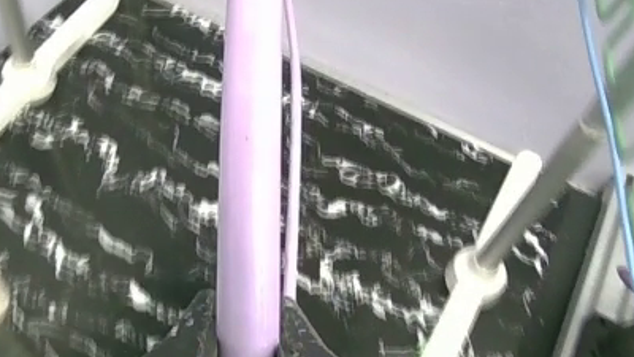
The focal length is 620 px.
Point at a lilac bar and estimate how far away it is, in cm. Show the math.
Pixel: (249, 295)
Endpoints: (219, 222), (279, 223)
Size in the image = √((279 − 219)² + (223 − 222)²) = 60 px
Physical size ≈ 1.2 cm
Distance = focal length × physical size ÷ size in the image = 620 × 1.2 ÷ 60 = 12.4 cm
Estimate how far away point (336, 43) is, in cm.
82.5
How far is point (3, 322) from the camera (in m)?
0.597
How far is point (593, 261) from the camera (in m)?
0.689
